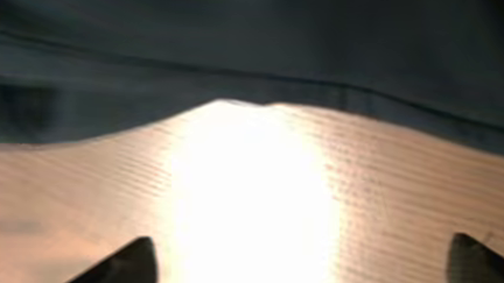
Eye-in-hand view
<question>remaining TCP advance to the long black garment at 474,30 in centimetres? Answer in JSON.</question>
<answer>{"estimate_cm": 8.5}</answer>
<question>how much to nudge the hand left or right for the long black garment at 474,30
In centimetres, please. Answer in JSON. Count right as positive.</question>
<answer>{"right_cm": 7.1}</answer>
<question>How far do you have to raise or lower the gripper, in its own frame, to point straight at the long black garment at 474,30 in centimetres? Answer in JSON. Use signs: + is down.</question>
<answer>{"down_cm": -4.3}</answer>
